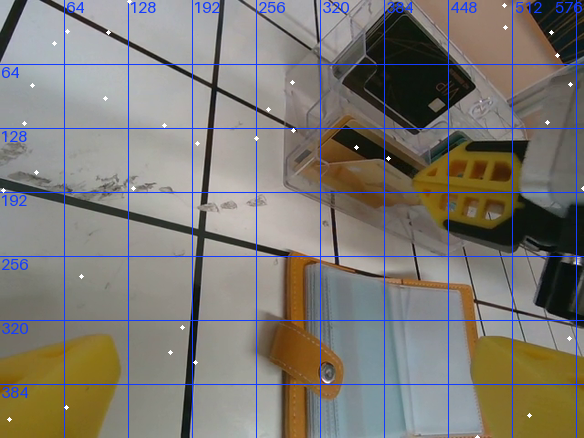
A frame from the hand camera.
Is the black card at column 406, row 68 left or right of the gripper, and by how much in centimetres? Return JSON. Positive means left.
{"left_cm": -7.2}
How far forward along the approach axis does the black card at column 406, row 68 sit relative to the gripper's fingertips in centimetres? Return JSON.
{"value_cm": 18.2}
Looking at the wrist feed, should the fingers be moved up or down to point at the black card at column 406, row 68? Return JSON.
{"value": "up"}
